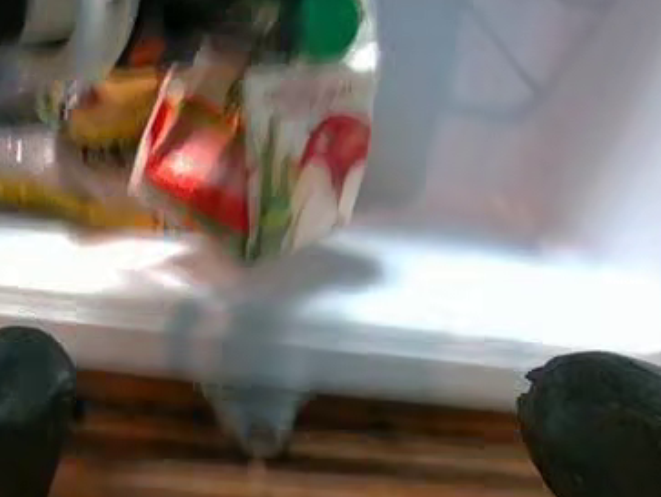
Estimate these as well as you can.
**Please estimate how far point (206, 232) lies from the green cap near (328, 20).**
3.6in

**Can you estimate how far point (523, 346) is from point (627, 301)?**
2.5in

**Find the distance between point (106, 430) and point (148, 468).**
1.2in

**What's the depth of point (148, 468) in this frame?**
9.8in

